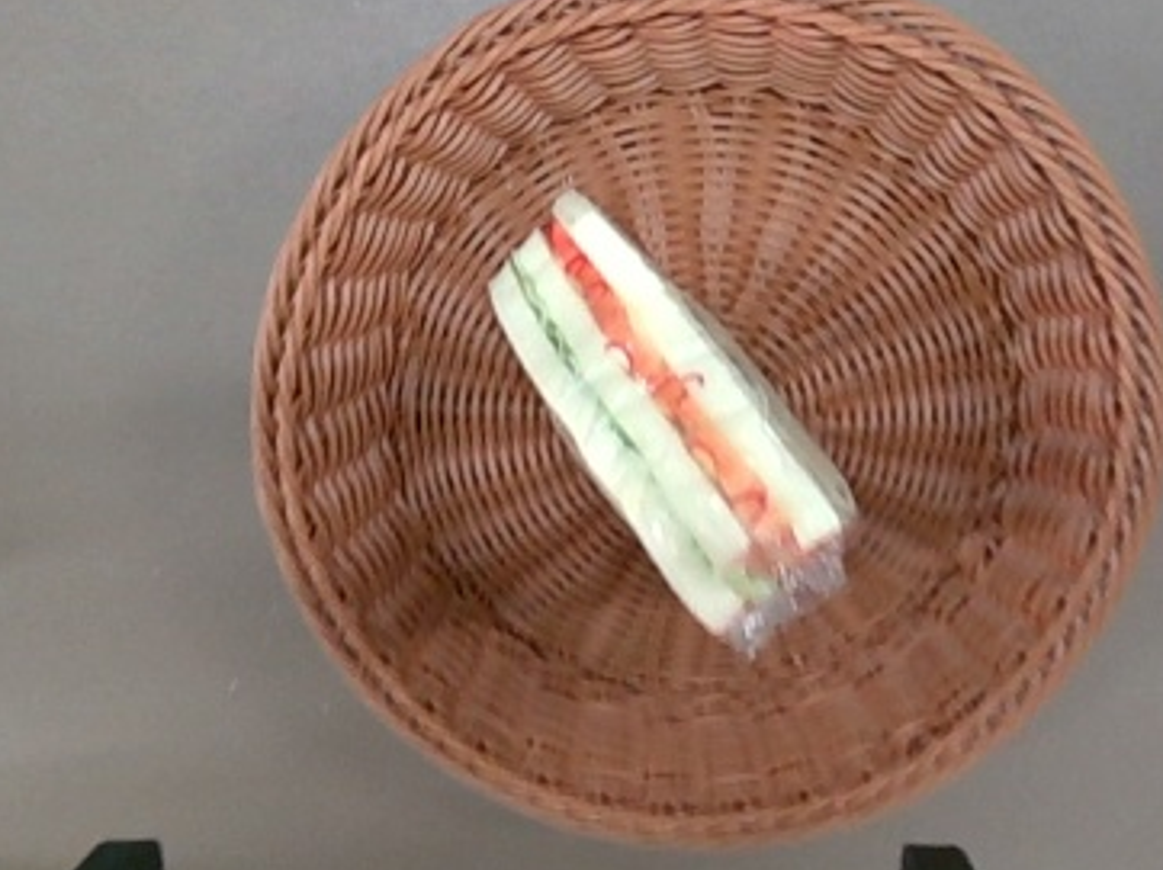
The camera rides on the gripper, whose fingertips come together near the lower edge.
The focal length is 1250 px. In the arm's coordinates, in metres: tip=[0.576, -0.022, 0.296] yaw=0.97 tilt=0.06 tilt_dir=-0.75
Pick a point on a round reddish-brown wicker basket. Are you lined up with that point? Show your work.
Round reddish-brown wicker basket: pixel (371, 544)
Where the gripper would land: (595, 483)
Gap right in the picture: about -0.080 m
Gap up in the picture: about -0.037 m
Picture right, in the arm's axes = (cos(yaw), sin(yaw)) = (cos(0.97), sin(0.97)) = (0.565, 0.825)
Picture up, in the arm's axes = (-sin(yaw), cos(yaw)) = (-0.825, 0.565)
Move = gap right * picture right + gap up * picture up = -0.080 * (0.565, 0.825) + (-0.037) * (-0.825, 0.565) = (-0.015, -0.087) m
Goal = tip + move = (0.576, -0.022) + (-0.015, -0.087) = (0.561, -0.109) m
Distance to move = sqrt((-0.015)^2 + (-0.087)^2) = 0.088 m
Lined up (within 0.02 m)? 0.088 >= 0.02, so no
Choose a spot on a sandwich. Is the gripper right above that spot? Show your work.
Sandwich: pixel (669, 415)
Where the gripper would land: (595, 483)
Gap right in the picture: about 0.022 m
Gap up in the picture: about 0.020 m
Picture right, in the arm's axes = (cos(yaw), sin(yaw)) = (cos(0.97), sin(0.97)) = (0.565, 0.825)
Picture up, in the arm's axes = (-sin(yaw), cos(yaw)) = (-0.825, 0.565)
Move = gap right * picture right + gap up * picture up = 0.022 * (0.565, 0.825) + 0.020 * (-0.825, 0.565) = (-0.004, 0.029) m
Goal = tip + move = (0.576, -0.022) + (-0.004, 0.029) = (0.572, 0.007) m
Distance to move = sqrt((-0.004)^2 + 0.029^2) = 0.029 m
Lined up (within 0.02 m)? 0.029 >= 0.02, so no
